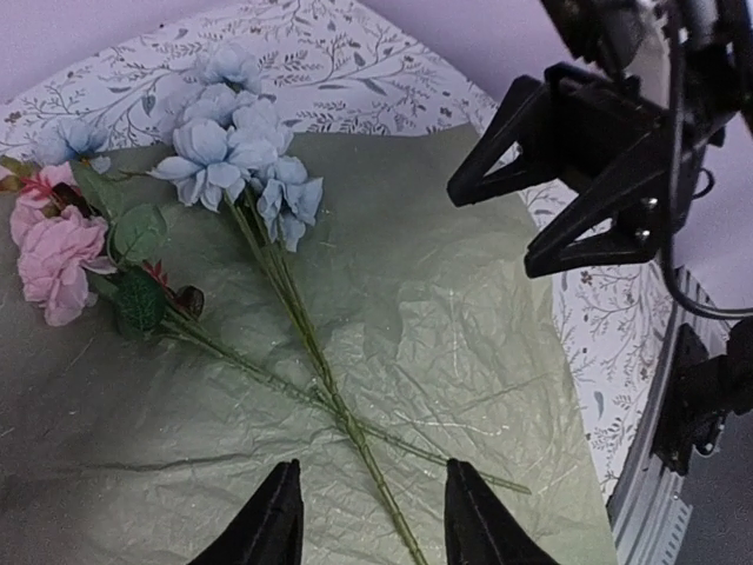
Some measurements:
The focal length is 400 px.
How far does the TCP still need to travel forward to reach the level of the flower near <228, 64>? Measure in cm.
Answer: 27.4
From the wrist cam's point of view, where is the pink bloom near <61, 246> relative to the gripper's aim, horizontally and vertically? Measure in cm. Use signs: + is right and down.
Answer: -18.1, -2.4
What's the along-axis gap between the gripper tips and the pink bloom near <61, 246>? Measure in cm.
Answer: 11.1
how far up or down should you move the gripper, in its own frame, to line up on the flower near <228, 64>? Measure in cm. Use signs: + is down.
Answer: -12.4
